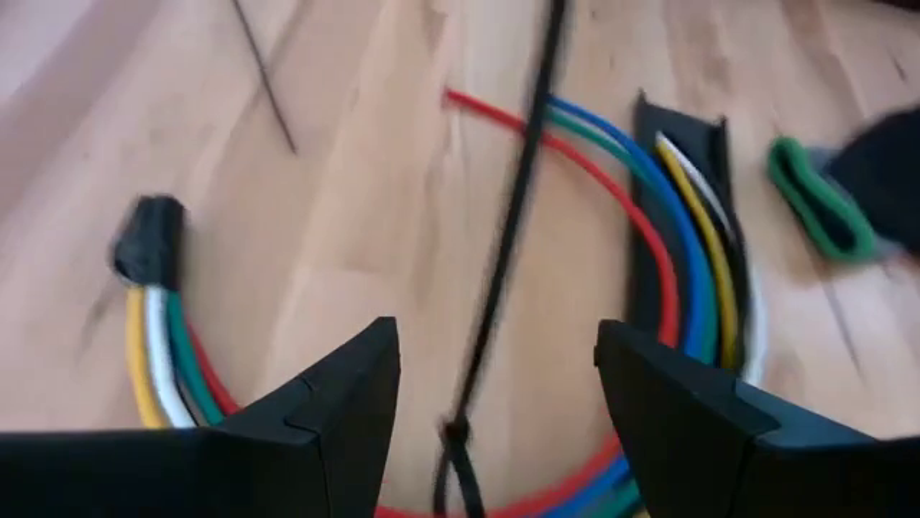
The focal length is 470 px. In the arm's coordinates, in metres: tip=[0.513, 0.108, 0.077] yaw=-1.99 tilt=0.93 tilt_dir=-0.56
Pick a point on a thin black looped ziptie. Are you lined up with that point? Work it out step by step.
Thin black looped ziptie: pixel (454, 433)
Where the gripper would land if it went straight down: (459, 415)
Offset right in the picture ≈ -0.002 m
Offset up in the picture ≈ -0.006 m
Picture right, in the arm's axes = (cos(yaw), sin(yaw)) = (cos(-1.99), sin(-1.99)) = (-0.407, -0.913)
Picture up, in the arm's axes = (-sin(yaw), cos(yaw)) = (0.913, -0.407)
Move = offset right × picture right + offset up × picture up = -0.002 × (-0.407, -0.913) + (-0.006) × (0.913, -0.407) = (-0.005, 0.004) m
Goal = tip + move = (0.513, 0.108) + (-0.005, 0.004) = (0.508, 0.112) m
Length of the move = √((-0.005)² + 0.004²) = 0.006 m
Lined up (within 0.02 m)? 0.006 < 0.02, so yes
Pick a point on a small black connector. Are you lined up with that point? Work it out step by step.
Small black connector: pixel (148, 243)
Where the gripper would land if it went straight down: (459, 415)
Offset right in the picture ≈ -0.112 m
Offset up in the picture ≈ 0.047 m
Picture right, in the arm's axes = (cos(yaw), sin(yaw)) = (cos(-1.99), sin(-1.99)) = (-0.407, -0.913)
Picture up, in the arm's axes = (-sin(yaw), cos(yaw)) = (0.913, -0.407)
Move = offset right × picture right + offset up × picture up = -0.112 × (-0.407, -0.913) + 0.047 × (0.913, -0.407) = (0.088, 0.083) m
Goal = tip + move = (0.513, 0.108) + (0.088, 0.083) = (0.601, 0.191) m
Length of the move = √(0.088² + 0.083²) = 0.121 m
Lined up (within 0.02 m)? 0.121 ≥ 0.02, so no
